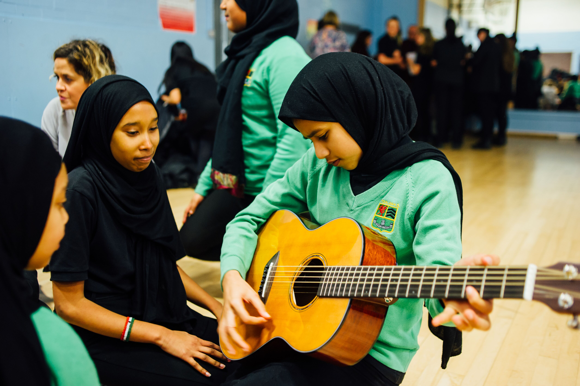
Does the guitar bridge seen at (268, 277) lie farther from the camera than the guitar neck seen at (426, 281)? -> Yes.
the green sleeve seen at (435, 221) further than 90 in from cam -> No.
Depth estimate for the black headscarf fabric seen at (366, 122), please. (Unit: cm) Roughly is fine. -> Around 133 cm.
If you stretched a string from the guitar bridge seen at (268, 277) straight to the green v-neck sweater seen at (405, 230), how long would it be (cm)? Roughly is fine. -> Around 32 cm.
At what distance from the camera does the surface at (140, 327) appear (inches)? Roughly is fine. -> Around 56 in.
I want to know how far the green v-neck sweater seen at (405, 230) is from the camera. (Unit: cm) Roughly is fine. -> Around 129 cm.
